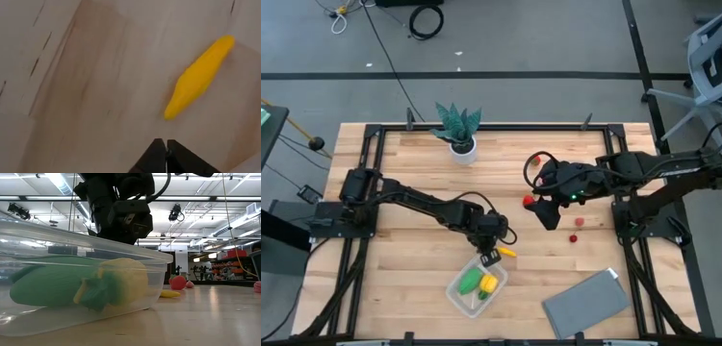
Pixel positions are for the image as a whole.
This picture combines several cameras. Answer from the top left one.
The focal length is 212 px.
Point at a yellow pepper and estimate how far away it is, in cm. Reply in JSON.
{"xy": [198, 76], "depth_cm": 12.6}
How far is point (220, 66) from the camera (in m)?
0.141
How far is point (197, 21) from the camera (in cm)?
13.5
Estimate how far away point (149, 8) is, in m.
0.126
